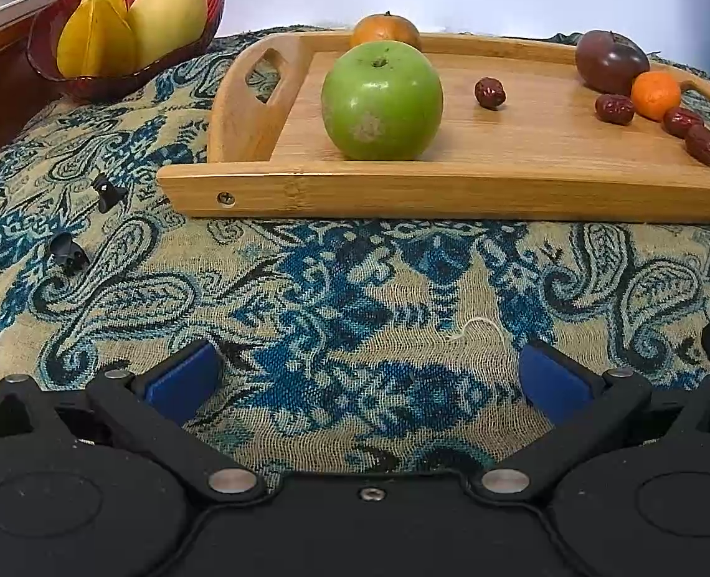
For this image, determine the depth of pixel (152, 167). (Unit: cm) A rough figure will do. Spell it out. twenty-three centimetres
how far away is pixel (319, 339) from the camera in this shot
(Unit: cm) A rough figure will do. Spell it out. sixteen centimetres
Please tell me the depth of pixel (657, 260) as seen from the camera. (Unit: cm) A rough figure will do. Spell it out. eighteen centimetres
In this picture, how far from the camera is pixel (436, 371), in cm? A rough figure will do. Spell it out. fifteen centimetres
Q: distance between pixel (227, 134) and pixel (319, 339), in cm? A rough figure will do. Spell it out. eleven centimetres
